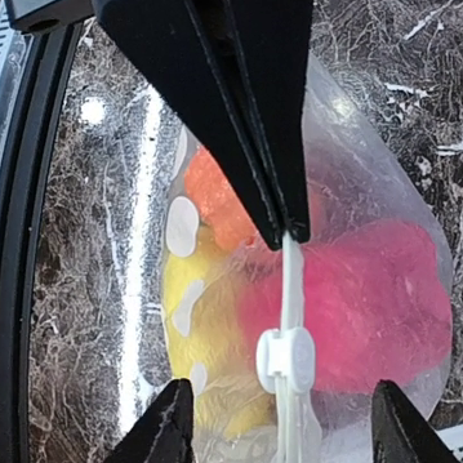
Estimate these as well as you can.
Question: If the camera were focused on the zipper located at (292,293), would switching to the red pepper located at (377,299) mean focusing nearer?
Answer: no

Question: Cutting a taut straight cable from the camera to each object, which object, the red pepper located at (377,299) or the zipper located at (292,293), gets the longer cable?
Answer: the red pepper

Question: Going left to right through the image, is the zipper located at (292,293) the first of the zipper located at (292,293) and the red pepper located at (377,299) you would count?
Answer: yes

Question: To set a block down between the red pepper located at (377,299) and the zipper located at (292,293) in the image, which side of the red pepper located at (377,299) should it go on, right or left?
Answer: left

